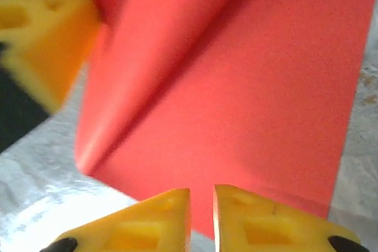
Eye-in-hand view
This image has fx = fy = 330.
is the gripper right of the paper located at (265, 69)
no

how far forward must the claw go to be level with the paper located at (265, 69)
Roughly 0.5 inches.

